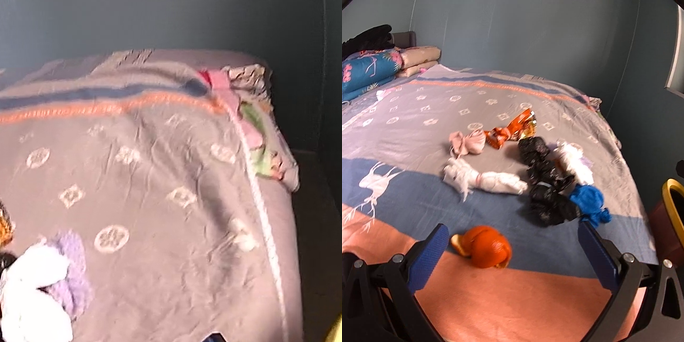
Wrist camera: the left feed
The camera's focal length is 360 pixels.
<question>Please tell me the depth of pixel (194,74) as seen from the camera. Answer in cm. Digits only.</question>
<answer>83.2</answer>
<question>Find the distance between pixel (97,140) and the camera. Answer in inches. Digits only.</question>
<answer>24.9</answer>
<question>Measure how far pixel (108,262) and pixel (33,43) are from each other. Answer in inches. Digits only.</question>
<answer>66.1</answer>
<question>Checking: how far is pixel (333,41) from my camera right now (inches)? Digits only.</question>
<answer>53.5</answer>
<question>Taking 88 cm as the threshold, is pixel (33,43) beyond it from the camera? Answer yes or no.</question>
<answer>Yes.</answer>
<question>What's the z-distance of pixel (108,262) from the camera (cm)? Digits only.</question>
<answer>38.8</answer>
